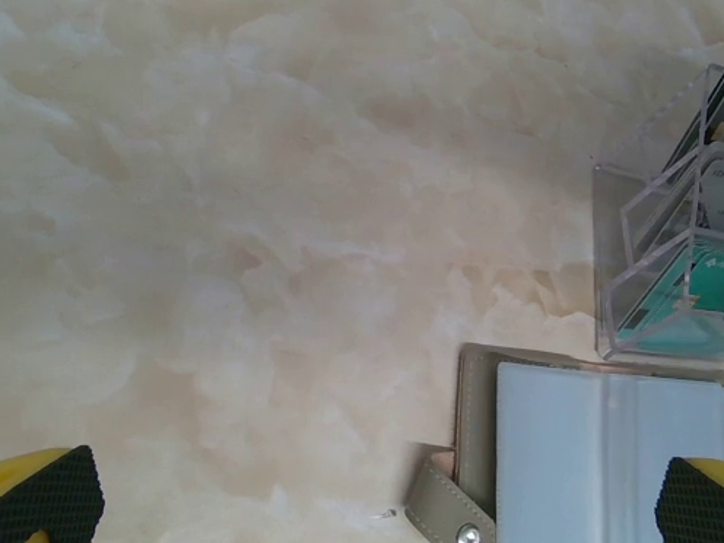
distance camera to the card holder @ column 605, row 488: 24 centimetres.
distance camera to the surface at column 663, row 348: 26 centimetres.
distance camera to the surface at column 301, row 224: 22 centimetres.
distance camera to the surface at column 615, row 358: 26 centimetres.
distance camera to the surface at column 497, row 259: 25 centimetres.
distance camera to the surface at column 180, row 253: 20 centimetres.
